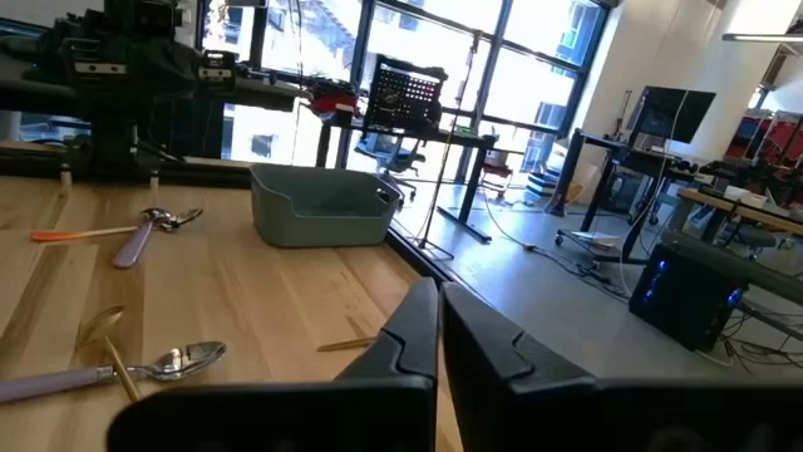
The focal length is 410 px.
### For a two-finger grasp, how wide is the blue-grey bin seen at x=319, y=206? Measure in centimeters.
about 19.9 cm

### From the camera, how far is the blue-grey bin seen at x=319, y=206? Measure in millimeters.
about 670 mm

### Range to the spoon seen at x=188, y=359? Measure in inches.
about 12.2 in

